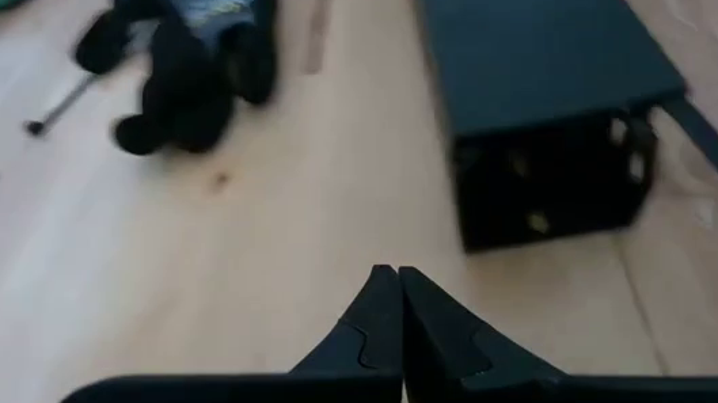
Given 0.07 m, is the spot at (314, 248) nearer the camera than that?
No
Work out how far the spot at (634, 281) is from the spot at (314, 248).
0.099 m
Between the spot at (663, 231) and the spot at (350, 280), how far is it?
0.094 m
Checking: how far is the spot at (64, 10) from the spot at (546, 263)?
0.412 m
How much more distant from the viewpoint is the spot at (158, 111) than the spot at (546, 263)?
0.064 m
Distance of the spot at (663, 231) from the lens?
0.126 m
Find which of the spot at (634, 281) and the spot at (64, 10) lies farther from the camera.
The spot at (64, 10)
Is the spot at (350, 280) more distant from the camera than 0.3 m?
No
